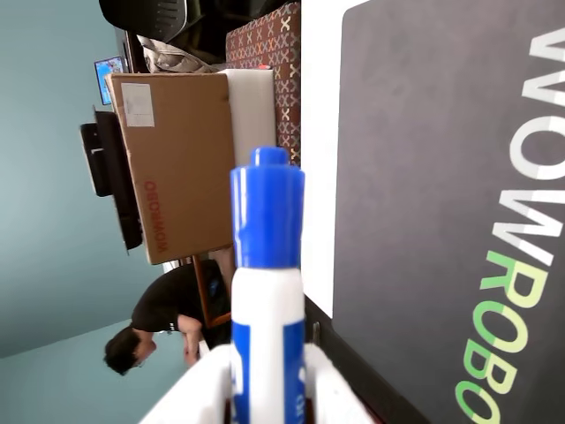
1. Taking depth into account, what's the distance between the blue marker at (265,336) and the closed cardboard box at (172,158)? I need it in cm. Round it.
Close to 61 cm.
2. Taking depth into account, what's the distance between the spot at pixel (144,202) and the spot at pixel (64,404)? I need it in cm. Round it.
Close to 277 cm.
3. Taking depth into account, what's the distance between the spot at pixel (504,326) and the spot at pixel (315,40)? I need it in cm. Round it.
Close to 34 cm.
